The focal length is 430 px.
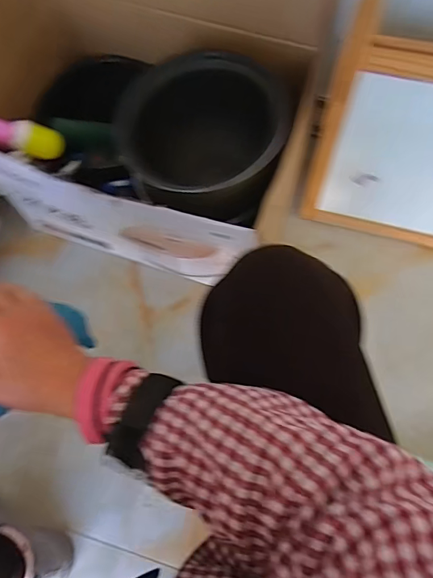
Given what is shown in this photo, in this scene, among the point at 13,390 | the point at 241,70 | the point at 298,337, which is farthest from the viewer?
the point at 241,70

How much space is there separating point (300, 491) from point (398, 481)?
54 mm

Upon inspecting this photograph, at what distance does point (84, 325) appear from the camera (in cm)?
42.2

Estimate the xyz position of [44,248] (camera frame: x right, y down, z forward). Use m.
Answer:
(-0.330, -0.077, 0.821)

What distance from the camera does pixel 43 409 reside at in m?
0.305

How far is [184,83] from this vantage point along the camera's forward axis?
2.042 feet

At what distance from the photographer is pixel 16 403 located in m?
0.306

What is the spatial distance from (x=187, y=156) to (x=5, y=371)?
0.472m

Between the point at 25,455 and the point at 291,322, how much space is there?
1.850 ft

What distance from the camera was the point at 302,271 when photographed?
353 millimetres

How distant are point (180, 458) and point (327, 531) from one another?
96 millimetres

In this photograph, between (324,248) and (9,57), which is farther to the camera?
(324,248)

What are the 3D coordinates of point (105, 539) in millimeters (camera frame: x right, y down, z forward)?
(-172, 386, 661)

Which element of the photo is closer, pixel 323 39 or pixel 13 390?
pixel 13 390

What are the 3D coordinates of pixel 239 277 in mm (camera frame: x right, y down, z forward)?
(19, -10, 350)

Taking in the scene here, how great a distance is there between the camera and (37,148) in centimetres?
64.1

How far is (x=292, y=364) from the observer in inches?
13.86

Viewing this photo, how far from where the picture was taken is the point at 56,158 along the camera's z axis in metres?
0.668

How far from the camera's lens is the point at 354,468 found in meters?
0.237

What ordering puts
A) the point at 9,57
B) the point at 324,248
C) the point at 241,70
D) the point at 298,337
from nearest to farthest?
the point at 298,337
the point at 241,70
the point at 9,57
the point at 324,248

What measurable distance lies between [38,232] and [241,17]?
1.693 feet

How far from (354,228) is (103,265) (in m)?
0.480

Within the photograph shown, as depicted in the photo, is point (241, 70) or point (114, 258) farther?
point (114, 258)
